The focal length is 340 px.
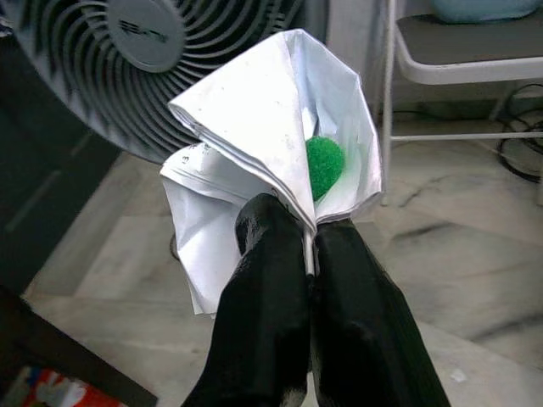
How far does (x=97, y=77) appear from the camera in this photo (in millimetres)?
301

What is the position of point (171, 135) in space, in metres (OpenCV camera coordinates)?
(-0.092, -0.062, 0.321)

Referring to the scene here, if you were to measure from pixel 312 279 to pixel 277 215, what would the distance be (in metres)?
0.01

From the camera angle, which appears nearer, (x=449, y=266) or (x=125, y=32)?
(x=125, y=32)

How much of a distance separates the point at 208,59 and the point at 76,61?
12.2cm

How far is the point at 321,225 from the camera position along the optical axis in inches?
3.21

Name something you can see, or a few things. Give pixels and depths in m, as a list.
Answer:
- crumpled white paper (254, 136): 0.085 m

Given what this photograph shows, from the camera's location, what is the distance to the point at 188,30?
0.25m

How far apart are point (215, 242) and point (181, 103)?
5.0 centimetres

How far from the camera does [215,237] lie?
4.75 inches

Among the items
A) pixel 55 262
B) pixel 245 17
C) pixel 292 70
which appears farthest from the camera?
pixel 55 262

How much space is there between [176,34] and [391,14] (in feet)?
2.47

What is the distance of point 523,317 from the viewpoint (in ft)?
2.42

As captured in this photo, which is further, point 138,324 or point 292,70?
point 138,324

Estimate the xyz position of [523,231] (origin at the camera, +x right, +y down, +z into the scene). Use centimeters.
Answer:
(61.4, 7.1, 83.6)

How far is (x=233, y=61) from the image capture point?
0.342ft

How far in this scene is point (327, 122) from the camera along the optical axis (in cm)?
11.4

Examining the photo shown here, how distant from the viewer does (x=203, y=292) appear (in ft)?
0.38
